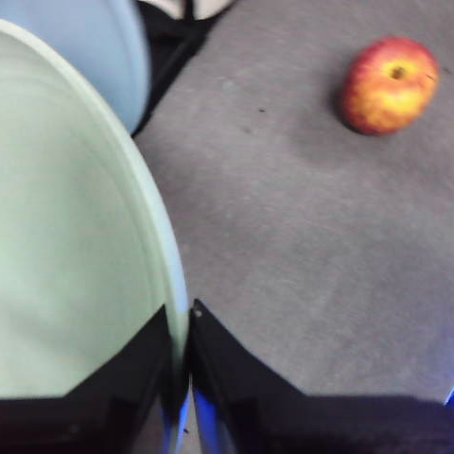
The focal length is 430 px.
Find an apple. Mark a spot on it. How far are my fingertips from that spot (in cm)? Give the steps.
Where the fingertips would meet: at (182, 314), depth: about 13.3 cm
Apple: at (391, 80), depth: about 33.3 cm
Forward = object depth - fingertip depth = 33.3 - 13.3 = 20.0 cm
Right of the fingertips: about 16.0 cm
Down from the fingertips: about -14.0 cm
Distance = sqrt(forward^2 + right^2 + down^2) = sqrt(20.0^2 + 16.0^2 + (-14.0)^2) = 29.2 cm
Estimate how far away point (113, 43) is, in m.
0.353
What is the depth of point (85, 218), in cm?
15.7
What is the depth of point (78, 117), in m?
0.142
